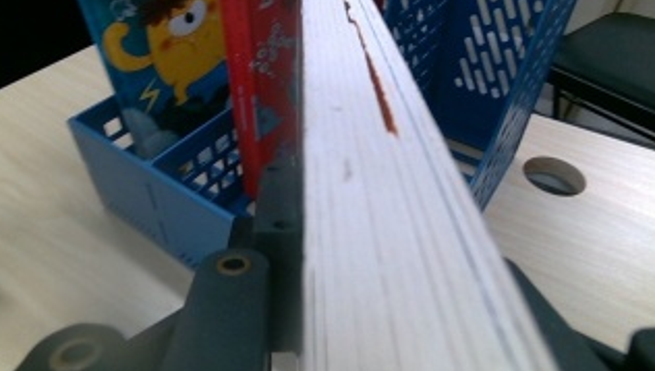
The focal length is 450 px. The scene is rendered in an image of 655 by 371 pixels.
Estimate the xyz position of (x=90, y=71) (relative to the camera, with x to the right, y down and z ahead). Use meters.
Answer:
(-0.286, -0.137, 0.515)

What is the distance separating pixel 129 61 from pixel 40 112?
22.0 cm

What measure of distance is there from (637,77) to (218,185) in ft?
3.29

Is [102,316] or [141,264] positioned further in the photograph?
[141,264]

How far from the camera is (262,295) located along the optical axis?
71 mm

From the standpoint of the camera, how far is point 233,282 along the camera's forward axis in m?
0.07

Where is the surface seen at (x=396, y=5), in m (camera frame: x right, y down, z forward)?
(0.042, -0.112, 0.278)

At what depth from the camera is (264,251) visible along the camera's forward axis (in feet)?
0.28

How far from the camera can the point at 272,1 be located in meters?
0.26

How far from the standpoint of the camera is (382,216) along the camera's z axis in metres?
0.07

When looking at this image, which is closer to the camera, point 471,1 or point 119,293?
point 119,293

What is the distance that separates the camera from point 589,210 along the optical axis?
0.38 metres

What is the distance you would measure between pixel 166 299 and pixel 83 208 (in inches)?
4.78

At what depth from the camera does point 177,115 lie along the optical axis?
0.35 m

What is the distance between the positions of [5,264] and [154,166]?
154 mm

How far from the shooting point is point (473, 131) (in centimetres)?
42.7

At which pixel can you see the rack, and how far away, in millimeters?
(154, 200), 282 millimeters

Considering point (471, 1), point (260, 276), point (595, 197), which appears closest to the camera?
point (260, 276)
